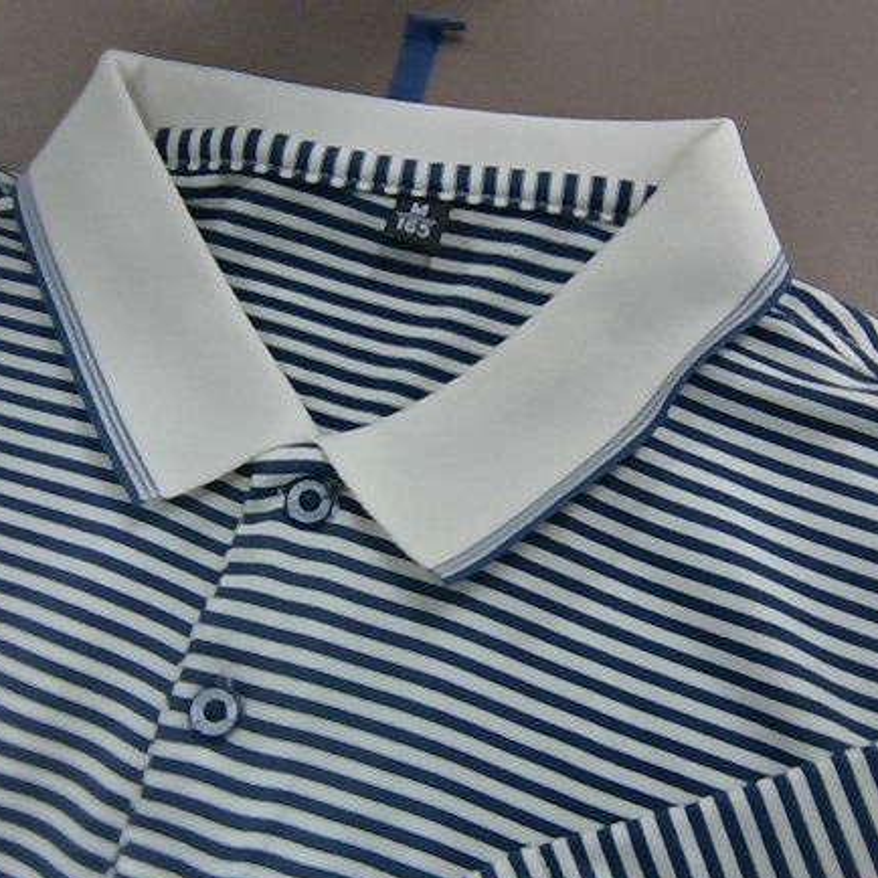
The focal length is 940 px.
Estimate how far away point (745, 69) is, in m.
0.24
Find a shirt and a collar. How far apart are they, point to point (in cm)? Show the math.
Shirt: pixel (397, 555), depth ≈ 21.3 cm
Collar: pixel (460, 470), depth ≈ 21.3 cm
Gap across the image ≈ 2.4 cm
Depth gap = 21.3 - 21.3 = 0.0 cm
Total distance = √(gap across the image² + depth gap²) = √(2.4² + 0.0²) = 2.4 cm
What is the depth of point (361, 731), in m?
0.20
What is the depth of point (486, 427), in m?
0.22
